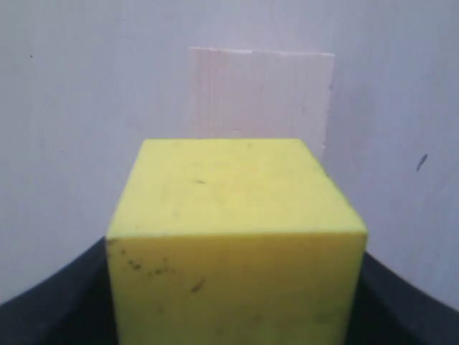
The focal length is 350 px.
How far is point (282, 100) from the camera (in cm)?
18.7
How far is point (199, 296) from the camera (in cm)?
7.8
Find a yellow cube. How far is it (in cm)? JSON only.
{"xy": [237, 242], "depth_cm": 7.2}
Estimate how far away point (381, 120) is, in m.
0.26
